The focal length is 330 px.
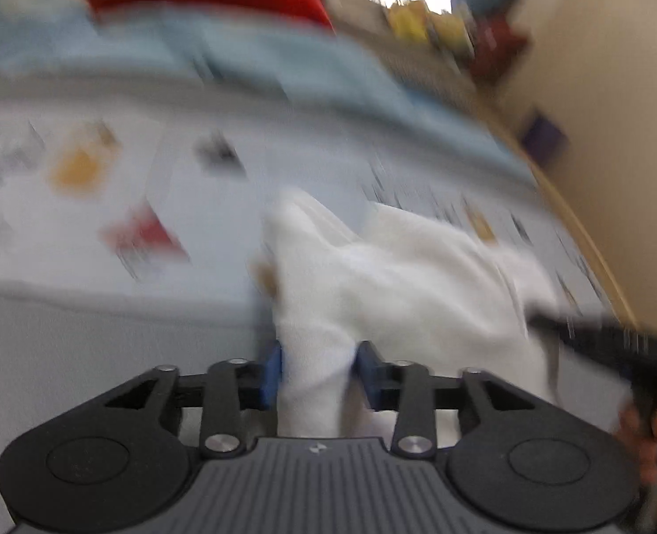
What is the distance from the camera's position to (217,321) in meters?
0.241

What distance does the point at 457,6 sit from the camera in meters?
1.268

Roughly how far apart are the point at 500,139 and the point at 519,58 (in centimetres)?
50.3

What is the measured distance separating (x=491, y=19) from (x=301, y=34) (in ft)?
4.841

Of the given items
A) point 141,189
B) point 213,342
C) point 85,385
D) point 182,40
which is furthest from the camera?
point 182,40

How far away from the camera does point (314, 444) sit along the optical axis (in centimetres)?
6.1

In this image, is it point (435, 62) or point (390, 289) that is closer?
point (390, 289)

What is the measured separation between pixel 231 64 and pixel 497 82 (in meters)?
1.245

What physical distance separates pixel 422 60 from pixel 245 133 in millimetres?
1073

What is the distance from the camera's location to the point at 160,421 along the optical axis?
63mm

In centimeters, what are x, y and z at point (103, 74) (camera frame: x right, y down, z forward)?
(-37.9, -32.9, 39.1)

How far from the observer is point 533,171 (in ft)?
3.156

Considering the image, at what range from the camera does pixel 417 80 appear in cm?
112.3

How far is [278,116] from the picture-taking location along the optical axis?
48.6cm

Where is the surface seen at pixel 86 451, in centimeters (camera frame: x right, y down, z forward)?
(-5.0, 3.8, 4.6)

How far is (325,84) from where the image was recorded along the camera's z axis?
0.581 metres

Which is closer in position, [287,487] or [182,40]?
[287,487]

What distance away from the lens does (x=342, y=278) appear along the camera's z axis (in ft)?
0.572

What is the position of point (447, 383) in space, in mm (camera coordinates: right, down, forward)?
(37, 36, 93)

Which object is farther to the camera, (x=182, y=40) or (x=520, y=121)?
(x=520, y=121)

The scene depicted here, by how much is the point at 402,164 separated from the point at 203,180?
35.3 centimetres

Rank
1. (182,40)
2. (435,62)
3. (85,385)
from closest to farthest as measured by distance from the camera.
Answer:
(85,385) < (182,40) < (435,62)

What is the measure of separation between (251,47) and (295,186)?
369 millimetres
